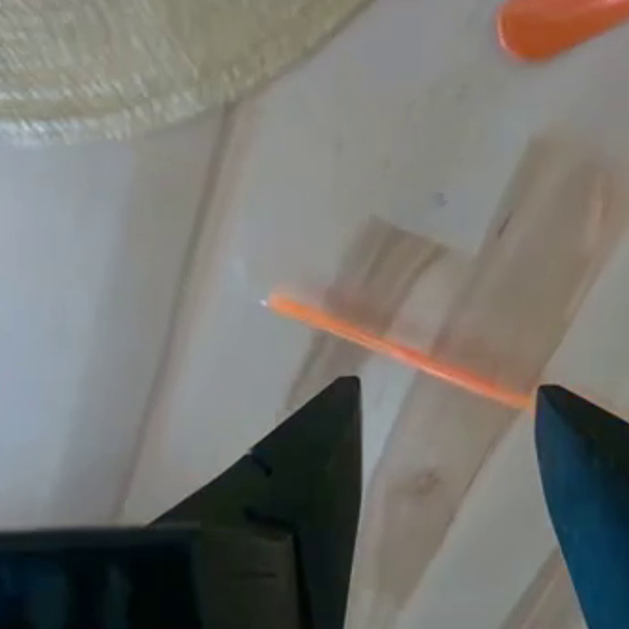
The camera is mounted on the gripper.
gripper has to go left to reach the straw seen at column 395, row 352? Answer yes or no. Yes
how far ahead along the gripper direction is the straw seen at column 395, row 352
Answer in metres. Roughly 0.116 metres.
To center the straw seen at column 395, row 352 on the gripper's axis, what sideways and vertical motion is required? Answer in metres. 0.012 metres to the left; 0.042 metres down.
